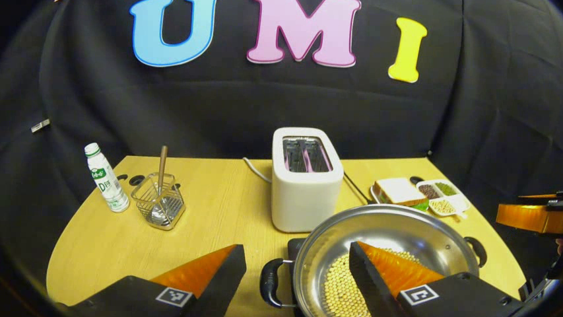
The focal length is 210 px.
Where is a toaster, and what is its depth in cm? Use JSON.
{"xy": [305, 159], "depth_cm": 39.8}
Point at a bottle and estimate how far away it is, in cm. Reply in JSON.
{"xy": [115, 197], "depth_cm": 36.5}
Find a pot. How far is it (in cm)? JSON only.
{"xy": [393, 227], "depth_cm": 29.2}
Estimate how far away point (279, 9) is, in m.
0.508
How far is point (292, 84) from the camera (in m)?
0.658
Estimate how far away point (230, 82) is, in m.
0.621
